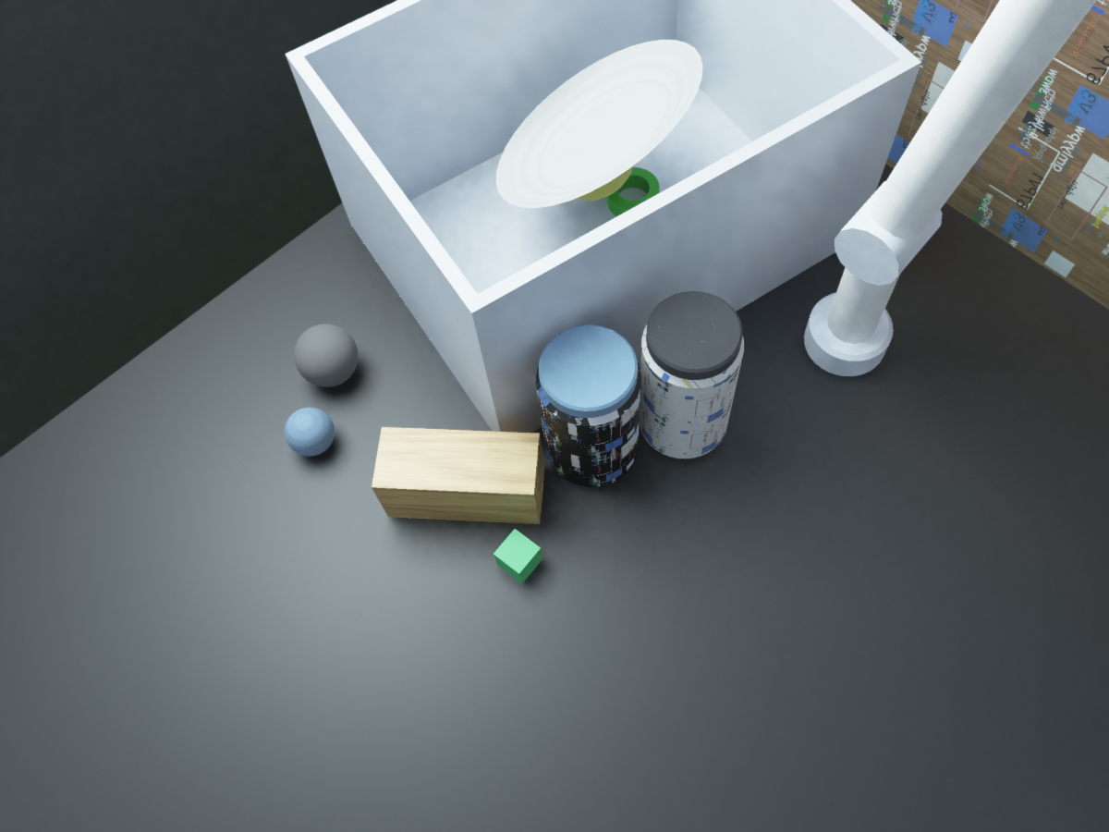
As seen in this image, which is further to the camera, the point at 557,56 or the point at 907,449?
the point at 557,56

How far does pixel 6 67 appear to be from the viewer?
0.951 m

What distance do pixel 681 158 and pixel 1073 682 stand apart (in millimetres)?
591

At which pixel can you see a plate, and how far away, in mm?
(599, 124), 873 mm

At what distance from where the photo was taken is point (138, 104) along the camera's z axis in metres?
1.081

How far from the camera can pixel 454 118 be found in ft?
3.107

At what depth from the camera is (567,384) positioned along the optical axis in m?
0.736

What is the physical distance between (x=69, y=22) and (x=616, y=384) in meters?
0.674

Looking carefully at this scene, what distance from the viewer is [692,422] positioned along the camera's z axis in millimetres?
790

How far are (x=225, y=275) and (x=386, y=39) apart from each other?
2.017ft

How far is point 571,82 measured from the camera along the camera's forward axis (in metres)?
0.920

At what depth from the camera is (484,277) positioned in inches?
37.54

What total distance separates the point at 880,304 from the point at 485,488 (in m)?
0.354

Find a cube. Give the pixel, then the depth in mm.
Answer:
(517, 556), 799 mm

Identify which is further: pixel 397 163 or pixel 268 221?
pixel 268 221

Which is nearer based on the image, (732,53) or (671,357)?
(671,357)

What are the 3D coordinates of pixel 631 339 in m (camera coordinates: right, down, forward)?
(0.066, -0.065, 0.847)

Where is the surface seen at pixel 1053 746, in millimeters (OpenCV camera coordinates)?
(371, 246, 737)

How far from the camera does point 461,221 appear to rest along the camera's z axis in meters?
0.986
